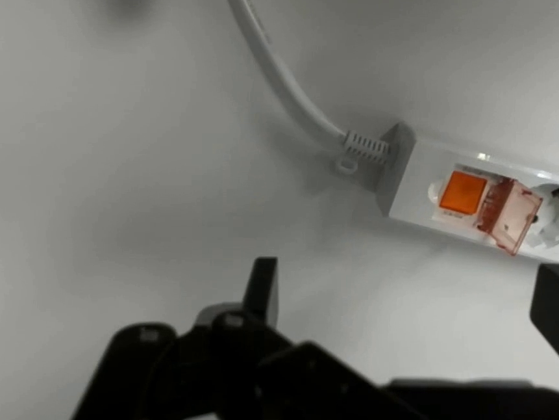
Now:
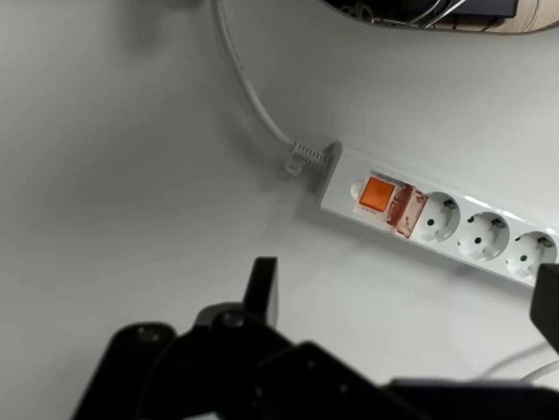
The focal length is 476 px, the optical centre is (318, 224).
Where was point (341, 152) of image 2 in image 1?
[414, 142]
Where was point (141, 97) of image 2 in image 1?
[142, 91]
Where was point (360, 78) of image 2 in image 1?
[429, 34]
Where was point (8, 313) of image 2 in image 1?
[27, 359]
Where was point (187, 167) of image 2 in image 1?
[211, 175]
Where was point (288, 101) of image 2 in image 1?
[333, 75]
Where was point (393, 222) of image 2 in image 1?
[486, 227]
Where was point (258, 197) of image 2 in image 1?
[303, 204]
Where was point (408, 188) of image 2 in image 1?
[507, 182]
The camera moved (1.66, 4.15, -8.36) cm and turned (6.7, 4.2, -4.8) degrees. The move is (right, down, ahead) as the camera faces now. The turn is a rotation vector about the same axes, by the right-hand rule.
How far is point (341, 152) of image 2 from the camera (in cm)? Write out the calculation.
In image 1: (414, 142)
Lens distortion: small
Corrected for the turn = (414, 142) rotated by (-6.7, -4.2, 4.8) degrees = (381, 206)
Parallax in y = 206 - 152 = 54 px
Pixels from centre = 206 - 224 = -18 px
Depth = (focal length * move down - pixels from centre * move ahead) / parallax = (476 * 4.15 - (-18) * (-8.36)) / 54 = (1975.4 - 150.48) / 54 = 1824.92 / 54 = 33.8 cm
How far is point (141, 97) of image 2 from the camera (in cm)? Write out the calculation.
In image 1: (142, 91)
Lens distortion: small
Corrected for the turn = (142, 91) rotated by (-6.7, -4.2, 4.8) degrees = (116, 131)
Parallax in y = 131 - 97 = 34 px
Pixels from centre = 131 - 224 = -93 px
Depth = (focal length * move down - pixels from centre * move ahead) / parallax = (476 * 4.15 - (-93) * (-8.36)) / 34 = (1975.4 - 777.48) / 34 = 1197.92 / 34 = 35.2 cm
